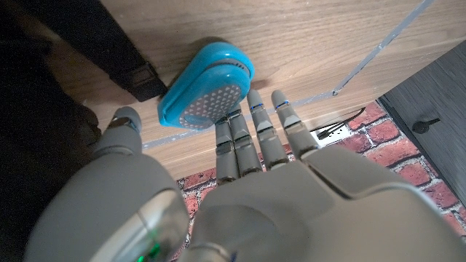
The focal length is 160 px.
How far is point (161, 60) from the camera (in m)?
0.118
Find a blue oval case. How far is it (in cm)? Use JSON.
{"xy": [207, 86], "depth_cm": 11.5}
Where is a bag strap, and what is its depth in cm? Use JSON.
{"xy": [109, 50], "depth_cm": 10.0}
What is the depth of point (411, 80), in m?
1.236
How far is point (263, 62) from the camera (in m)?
0.155
